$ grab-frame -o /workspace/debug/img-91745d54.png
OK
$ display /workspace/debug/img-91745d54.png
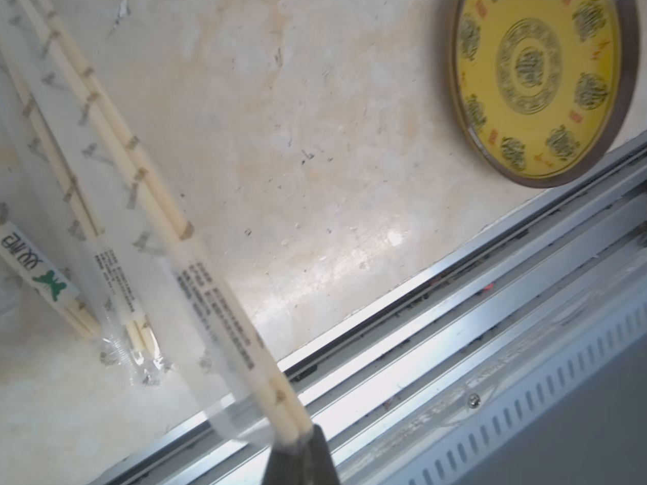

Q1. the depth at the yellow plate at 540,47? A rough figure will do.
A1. Roughly 24 centimeters.

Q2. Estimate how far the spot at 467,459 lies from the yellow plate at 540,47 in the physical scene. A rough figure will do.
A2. About 27 centimeters, straight-line.

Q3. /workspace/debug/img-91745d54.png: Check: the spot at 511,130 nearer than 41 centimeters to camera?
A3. Yes

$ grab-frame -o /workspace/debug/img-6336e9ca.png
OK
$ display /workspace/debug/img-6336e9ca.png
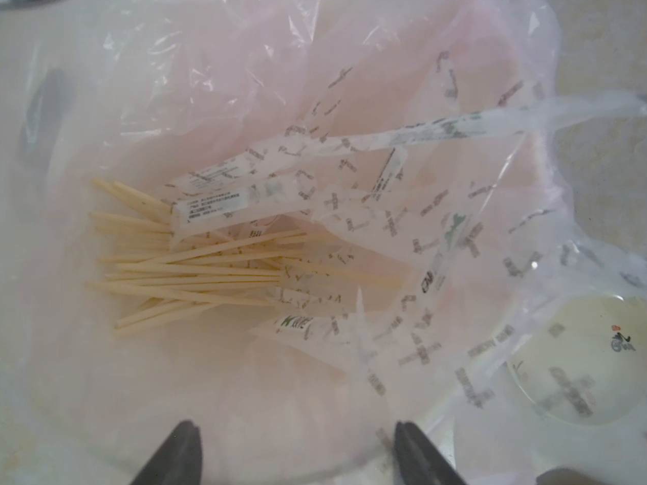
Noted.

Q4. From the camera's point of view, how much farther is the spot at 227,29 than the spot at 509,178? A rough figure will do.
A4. Roughly 4 centimeters.

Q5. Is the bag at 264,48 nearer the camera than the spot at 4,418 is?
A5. Yes

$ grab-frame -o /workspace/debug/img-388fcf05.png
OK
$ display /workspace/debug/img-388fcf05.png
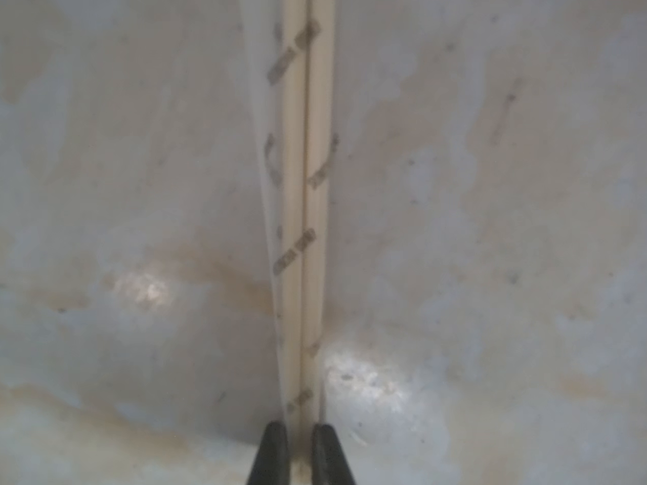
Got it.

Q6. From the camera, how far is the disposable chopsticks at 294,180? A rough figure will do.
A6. 7 centimeters, roughly.

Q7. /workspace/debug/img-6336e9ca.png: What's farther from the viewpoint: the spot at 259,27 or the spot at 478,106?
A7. The spot at 259,27 is farther.

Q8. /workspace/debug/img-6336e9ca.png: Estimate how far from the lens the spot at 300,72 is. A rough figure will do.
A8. That's 18 centimeters.

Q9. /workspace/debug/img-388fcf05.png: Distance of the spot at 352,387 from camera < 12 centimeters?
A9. Yes

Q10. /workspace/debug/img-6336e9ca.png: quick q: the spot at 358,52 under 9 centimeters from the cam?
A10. No

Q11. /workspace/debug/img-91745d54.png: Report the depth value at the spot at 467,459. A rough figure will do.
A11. Looks like 26 centimeters.

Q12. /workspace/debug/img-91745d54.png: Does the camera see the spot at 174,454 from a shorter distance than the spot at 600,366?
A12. Yes

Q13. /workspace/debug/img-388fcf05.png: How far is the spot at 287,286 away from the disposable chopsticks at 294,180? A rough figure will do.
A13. I'd say 2 centimeters.

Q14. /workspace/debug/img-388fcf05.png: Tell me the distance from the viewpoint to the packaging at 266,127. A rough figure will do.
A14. It's about 7 centimeters away.

